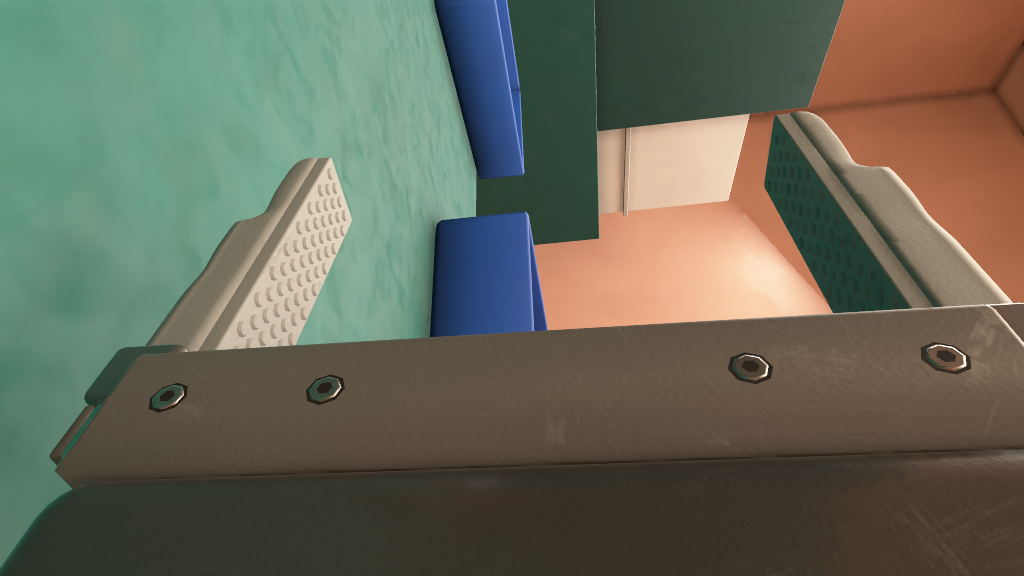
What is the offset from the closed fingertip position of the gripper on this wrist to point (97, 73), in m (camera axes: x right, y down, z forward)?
(-0.124, -0.029, 0.009)

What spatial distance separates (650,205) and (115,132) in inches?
59.95

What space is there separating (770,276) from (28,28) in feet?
7.089

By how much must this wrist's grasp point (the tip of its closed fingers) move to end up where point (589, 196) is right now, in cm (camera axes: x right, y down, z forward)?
(17.8, -19.0, 132.7)

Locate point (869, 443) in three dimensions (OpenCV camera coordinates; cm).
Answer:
(3.5, 1.5, 6.1)

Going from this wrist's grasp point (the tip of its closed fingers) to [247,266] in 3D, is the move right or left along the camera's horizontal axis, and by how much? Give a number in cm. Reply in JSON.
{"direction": "left", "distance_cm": 6.2}

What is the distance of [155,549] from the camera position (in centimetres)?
6.0

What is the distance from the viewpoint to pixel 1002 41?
2206mm

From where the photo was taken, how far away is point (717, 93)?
127.4 cm

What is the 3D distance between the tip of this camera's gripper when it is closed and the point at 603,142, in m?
1.312

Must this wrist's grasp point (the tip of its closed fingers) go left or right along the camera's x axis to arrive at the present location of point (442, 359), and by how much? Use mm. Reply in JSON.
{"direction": "left", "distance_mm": 18}

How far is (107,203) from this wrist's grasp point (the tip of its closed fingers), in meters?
0.121

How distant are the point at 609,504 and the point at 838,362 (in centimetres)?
3.2

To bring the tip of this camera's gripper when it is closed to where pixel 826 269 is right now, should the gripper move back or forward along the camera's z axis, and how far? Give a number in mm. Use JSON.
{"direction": "back", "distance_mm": 38}

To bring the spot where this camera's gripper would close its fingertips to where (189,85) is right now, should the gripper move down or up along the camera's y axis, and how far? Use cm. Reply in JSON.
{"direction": "up", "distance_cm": 3.9}

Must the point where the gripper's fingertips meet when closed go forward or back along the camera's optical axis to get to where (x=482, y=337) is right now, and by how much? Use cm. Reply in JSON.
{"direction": "back", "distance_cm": 8.1}

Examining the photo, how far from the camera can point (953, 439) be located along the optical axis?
0.060 metres

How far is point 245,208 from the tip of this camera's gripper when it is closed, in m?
0.140

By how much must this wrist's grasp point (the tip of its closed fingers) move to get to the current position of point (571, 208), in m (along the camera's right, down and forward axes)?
(0.138, -0.166, 1.362)

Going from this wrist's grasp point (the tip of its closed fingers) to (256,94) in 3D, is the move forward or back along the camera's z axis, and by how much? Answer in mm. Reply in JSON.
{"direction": "forward", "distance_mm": 100}
